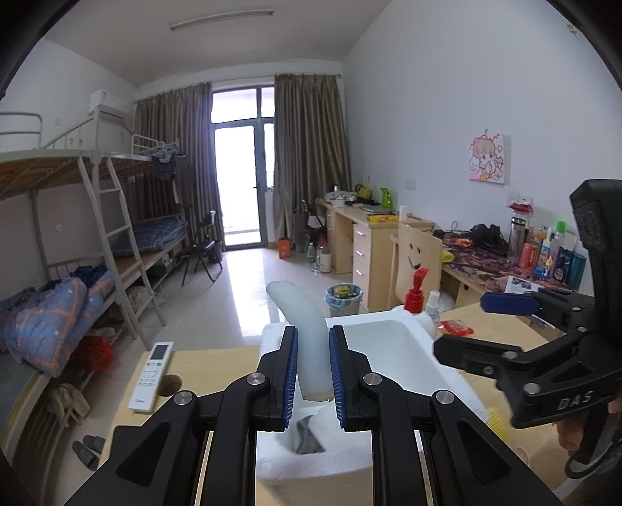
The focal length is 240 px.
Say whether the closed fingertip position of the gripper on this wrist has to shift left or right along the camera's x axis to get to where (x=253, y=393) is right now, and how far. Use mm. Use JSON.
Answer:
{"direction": "left", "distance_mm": 20}

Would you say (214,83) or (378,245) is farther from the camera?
(214,83)

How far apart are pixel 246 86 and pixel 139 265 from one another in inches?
118.85

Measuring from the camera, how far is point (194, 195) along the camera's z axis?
10.029ft

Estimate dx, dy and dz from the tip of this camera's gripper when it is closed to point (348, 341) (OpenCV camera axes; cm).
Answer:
(4.1, 4.5, 13.1)

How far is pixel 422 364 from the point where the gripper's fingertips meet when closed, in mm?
144

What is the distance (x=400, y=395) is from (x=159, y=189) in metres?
3.901

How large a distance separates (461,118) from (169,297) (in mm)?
2986

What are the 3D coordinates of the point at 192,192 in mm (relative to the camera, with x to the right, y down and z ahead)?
(-1736, -1142, 3015)

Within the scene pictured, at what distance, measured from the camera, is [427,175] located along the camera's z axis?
1650mm

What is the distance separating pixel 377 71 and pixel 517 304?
292.0cm

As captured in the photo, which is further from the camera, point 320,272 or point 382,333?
point 320,272

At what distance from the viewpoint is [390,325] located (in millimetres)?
260

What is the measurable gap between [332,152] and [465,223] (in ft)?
8.180

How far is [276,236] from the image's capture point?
139.14 inches

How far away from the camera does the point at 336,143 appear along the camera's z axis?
10.416ft

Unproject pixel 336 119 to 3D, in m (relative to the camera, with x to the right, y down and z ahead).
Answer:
(0.351, -2.259, 3.052)

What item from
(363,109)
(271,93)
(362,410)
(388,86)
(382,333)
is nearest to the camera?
(362,410)

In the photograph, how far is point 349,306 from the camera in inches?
63.38

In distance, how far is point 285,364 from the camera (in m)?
0.090

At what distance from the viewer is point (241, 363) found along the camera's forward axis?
41.4cm

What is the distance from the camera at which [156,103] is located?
238.5cm

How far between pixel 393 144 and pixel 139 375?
2.510 meters

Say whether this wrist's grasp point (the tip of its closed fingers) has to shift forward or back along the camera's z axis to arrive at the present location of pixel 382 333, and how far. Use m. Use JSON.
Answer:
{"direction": "forward", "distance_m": 0.132}

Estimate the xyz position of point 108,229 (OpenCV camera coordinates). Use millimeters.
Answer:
(-2664, -551, 2240)

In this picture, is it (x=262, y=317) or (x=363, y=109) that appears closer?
(x=262, y=317)

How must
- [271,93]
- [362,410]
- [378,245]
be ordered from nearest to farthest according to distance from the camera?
[362,410] < [378,245] < [271,93]
